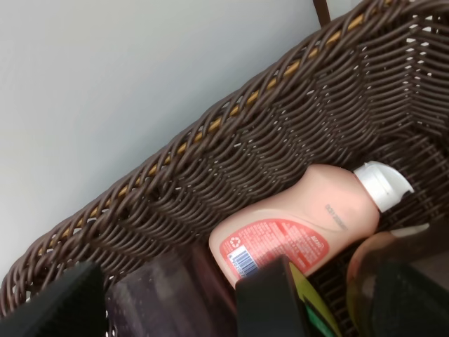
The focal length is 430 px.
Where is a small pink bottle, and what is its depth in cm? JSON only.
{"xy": [307, 222], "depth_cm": 24.0}
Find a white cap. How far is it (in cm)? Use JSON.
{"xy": [382, 182], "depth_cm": 23.4}
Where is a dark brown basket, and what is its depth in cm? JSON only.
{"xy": [358, 94], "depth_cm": 23.1}
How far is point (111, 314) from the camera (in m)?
0.240
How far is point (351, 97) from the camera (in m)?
0.230
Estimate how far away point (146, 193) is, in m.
0.226
